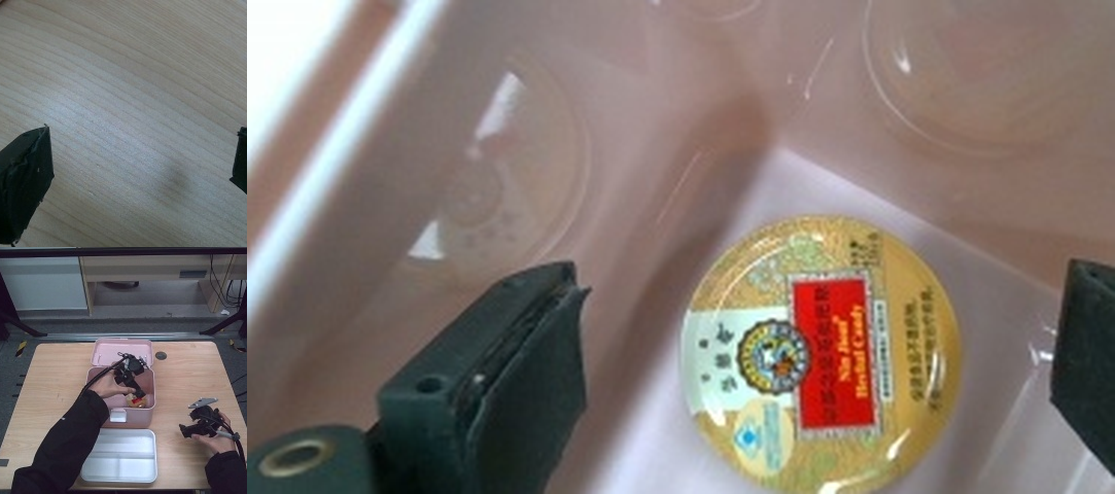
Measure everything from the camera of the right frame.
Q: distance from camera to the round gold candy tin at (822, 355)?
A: About 16 cm
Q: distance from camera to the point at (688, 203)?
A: About 19 cm
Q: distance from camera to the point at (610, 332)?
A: About 18 cm
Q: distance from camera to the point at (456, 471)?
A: About 7 cm
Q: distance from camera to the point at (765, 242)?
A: About 17 cm
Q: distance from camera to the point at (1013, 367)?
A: About 18 cm
